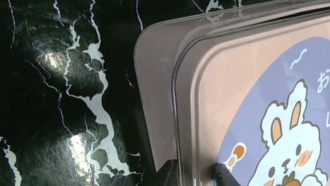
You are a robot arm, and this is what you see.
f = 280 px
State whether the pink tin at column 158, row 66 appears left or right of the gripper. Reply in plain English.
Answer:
With respect to the fingers, the pink tin at column 158, row 66 is located on the left.
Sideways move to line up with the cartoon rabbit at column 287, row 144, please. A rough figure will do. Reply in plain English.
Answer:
Laterally, the cartoon rabbit at column 287, row 144 lies away from the gripper tips by 6 cm right.
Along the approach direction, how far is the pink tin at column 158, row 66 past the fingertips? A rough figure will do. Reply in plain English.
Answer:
In the pointing direction, the distance still to close between the jaws and the pink tin at column 158, row 66 is 3 cm.
